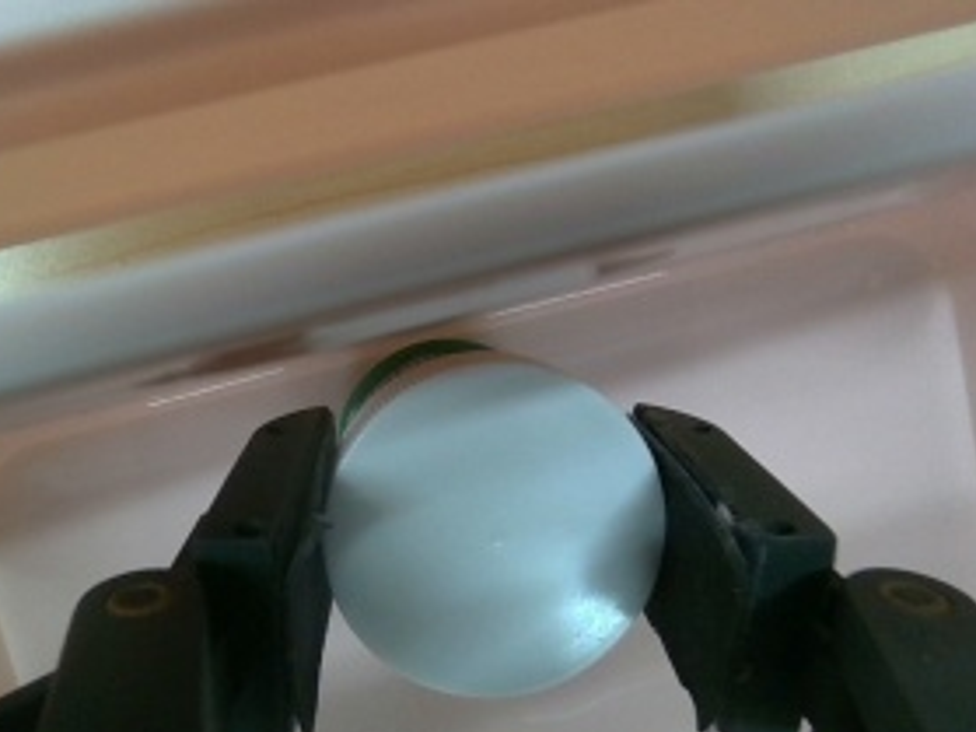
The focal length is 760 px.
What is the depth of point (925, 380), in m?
0.16
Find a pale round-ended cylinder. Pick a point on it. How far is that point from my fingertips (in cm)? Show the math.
Where the fingertips would meet: at (474, 471), depth ≈ 11.4 cm
Pale round-ended cylinder: at (491, 527), depth ≈ 8.8 cm
Forward = object depth − fingertip depth = 8.8 − 11.4 = -2.6 cm
Right of the fingertips ≈ 0.0 cm
Down from the fingertips ≈ 0.5 cm
Distance = √(forward² + right² + down²) = √((-2.6)² + 0.0² + 0.5²) = 2.6 cm
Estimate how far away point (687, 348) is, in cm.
15.3
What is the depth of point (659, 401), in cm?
15.4
